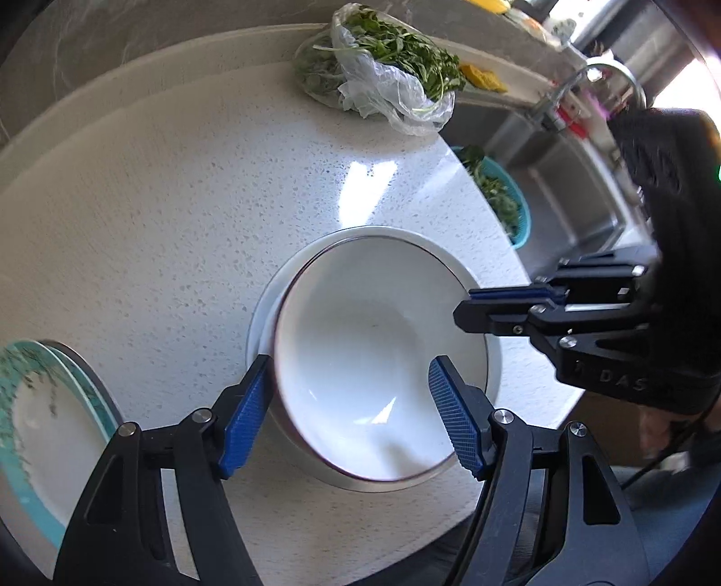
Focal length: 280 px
1. What's the depth to point (161,391)?
154 mm
2. Where along the depth axis is point (482,278), counting from the camera?
262 mm
3. Which lies at a shorter distance from the camera: point (207,177) or the larger white bowl @ (492,361)? Don't guess: give "None" if it isn't shown.
the larger white bowl @ (492,361)
4. how far away is the dark-rimmed white bowl from the camera in this shot
Don't guess: give "None" if it isn't shown.
146 mm
5. which of point (395,387) and the speckled white countertop @ (190,216) does the camera see from farther away
Don't guess: give "None" if it isn't shown.
the speckled white countertop @ (190,216)
